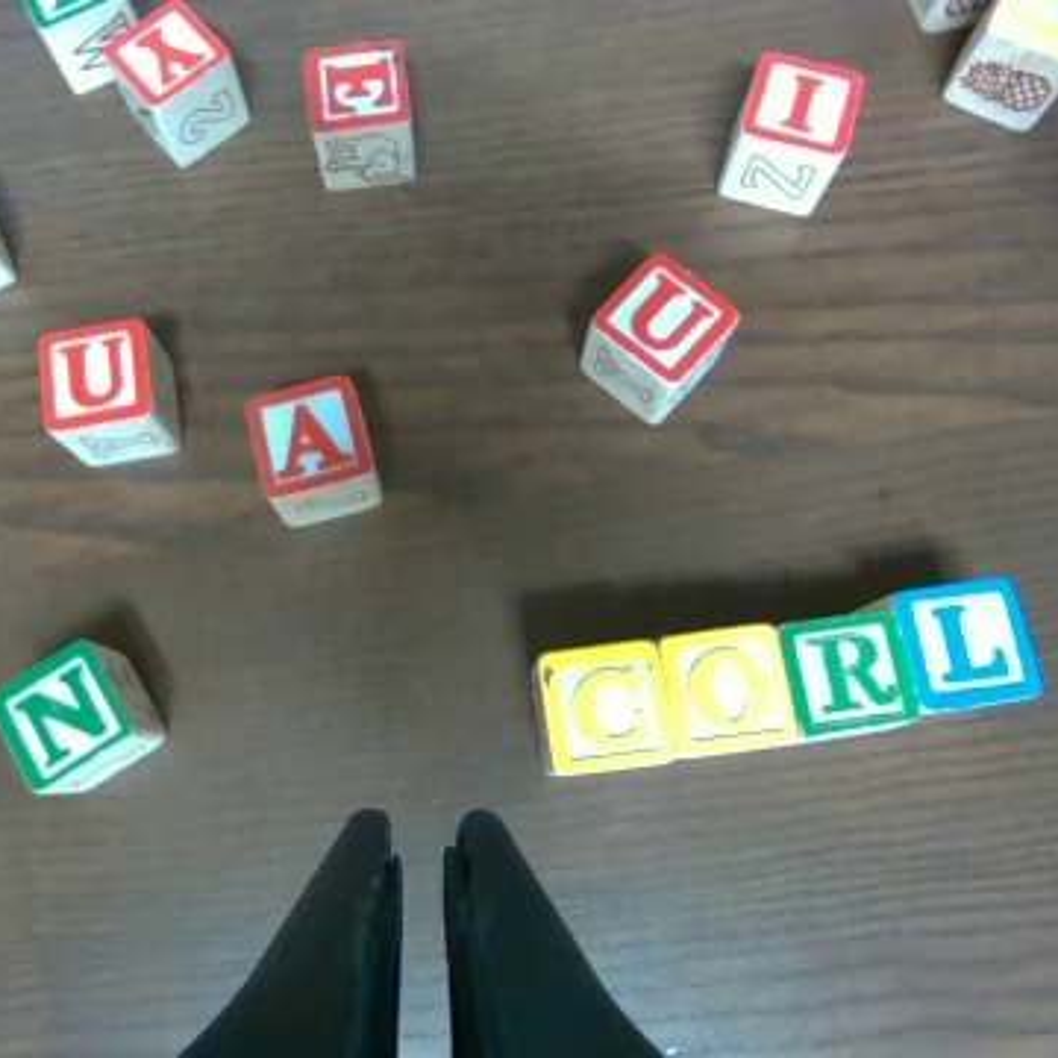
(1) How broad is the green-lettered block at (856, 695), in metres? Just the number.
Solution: 0.028
